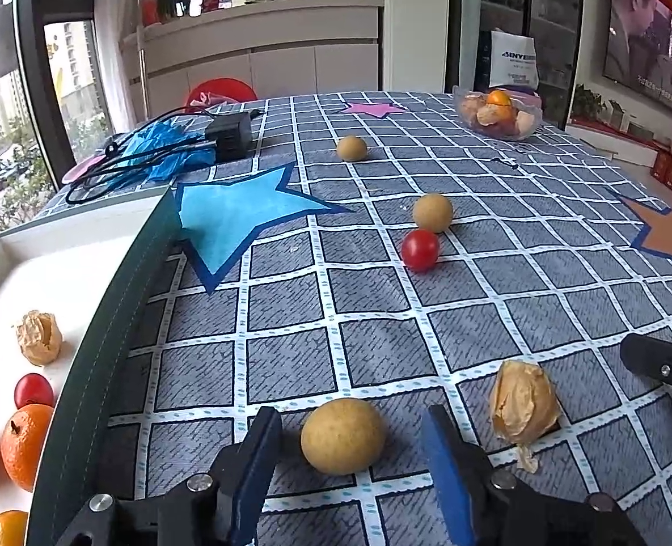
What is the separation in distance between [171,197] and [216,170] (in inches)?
4.39

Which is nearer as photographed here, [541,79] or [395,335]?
[395,335]

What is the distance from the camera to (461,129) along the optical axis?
16.30 inches

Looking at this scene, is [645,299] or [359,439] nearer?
[359,439]

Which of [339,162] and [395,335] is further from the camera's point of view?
[339,162]

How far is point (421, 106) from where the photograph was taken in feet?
1.664

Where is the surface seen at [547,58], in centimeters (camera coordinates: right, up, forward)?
(127.2, 142.3, 158.5)

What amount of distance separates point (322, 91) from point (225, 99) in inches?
19.11

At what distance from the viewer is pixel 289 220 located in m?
0.229

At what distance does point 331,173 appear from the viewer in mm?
292

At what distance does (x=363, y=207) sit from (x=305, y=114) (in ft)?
0.995

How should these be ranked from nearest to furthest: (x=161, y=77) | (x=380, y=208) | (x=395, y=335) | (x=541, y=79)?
(x=395, y=335) → (x=380, y=208) → (x=161, y=77) → (x=541, y=79)

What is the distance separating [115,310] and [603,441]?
22.6 cm

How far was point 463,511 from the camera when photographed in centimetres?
5.8

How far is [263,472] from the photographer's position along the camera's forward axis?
3.34 inches

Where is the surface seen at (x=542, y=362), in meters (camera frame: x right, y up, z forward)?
(0.094, -0.037, 0.135)

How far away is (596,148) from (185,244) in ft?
8.944

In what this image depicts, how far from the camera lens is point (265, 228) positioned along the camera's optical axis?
0.228m

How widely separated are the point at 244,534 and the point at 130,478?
2.99 inches

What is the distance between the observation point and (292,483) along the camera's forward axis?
10.2cm

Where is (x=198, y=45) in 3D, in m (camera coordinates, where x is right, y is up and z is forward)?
(-0.593, 1.018, 1.199)

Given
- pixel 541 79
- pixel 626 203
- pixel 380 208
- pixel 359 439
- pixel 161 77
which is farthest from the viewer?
pixel 541 79

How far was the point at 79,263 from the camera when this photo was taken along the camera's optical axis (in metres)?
0.212
